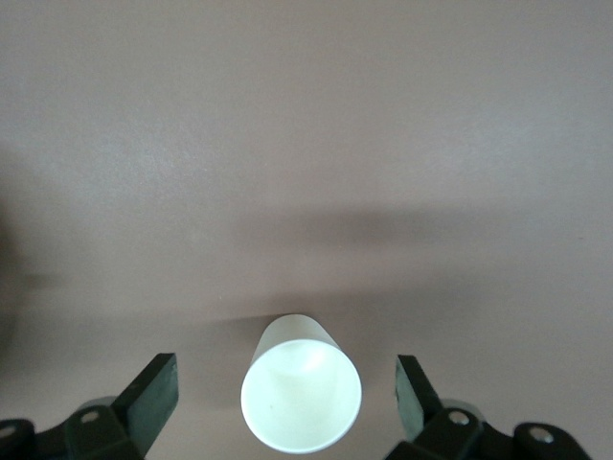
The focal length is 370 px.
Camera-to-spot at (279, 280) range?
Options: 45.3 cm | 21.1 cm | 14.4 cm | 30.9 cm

30.9 cm

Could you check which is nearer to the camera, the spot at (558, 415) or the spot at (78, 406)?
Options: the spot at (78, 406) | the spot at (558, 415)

the spot at (78, 406)

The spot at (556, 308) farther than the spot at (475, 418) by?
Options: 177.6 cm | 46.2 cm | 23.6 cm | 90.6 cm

23.6 cm

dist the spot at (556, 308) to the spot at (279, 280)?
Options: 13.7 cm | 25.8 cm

25.8 cm

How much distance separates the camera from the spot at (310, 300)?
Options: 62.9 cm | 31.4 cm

31.4 cm

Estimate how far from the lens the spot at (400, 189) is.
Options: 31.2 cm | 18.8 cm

31.2 cm

